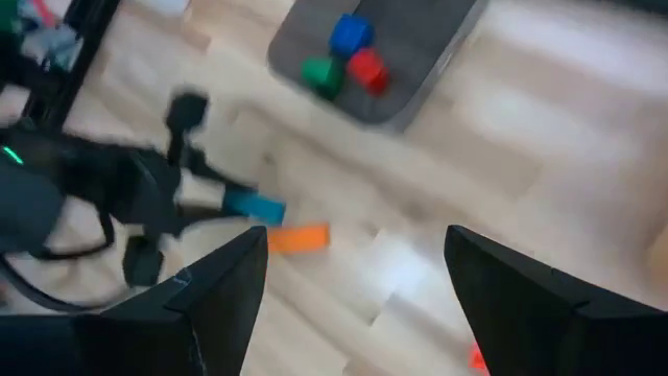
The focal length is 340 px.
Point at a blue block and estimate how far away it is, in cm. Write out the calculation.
Location: (351, 37)
Endpoints: (334, 28), (368, 45)
Span in the image = sqrt((368 - 334)^2 + (45 - 28)^2) = 38 px
True span ≈ 3.9 cm
Distance = focal length * true span / span in the image = 340 * 3.9 / 38 = 34.9 cm
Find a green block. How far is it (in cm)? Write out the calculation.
Location: (324, 71)
Endpoints: (303, 65), (341, 84)
Span in the image = sqrt((341 - 303)^2 + (84 - 65)^2) = 42 px
True span ≈ 4.5 cm
Distance = focal length * true span / span in the image = 340 * 4.5 / 42 = 36.4 cm
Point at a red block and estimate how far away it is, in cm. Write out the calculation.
Location: (365, 68)
Endpoints: (354, 55), (386, 87)
Span in the image = sqrt((386 - 354)^2 + (87 - 55)^2) = 45 px
True span ≈ 4.6 cm
Distance = focal length * true span / span in the image = 340 * 4.6 / 45 = 34.8 cm
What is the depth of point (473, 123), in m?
0.322
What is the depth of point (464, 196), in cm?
32.0
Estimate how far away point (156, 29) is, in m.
0.484
